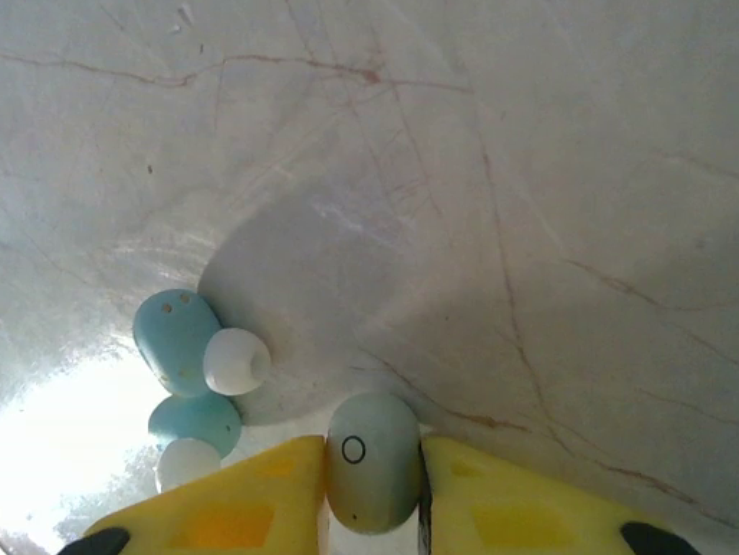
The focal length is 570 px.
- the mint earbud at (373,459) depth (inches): 3.5
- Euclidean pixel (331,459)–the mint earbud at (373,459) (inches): 0.3
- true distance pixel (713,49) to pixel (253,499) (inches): 2.8
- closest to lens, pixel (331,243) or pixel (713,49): pixel (713,49)
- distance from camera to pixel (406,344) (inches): 3.6
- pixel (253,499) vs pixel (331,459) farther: pixel (331,459)
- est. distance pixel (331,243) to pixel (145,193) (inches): 1.7
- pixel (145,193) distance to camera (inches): 4.3
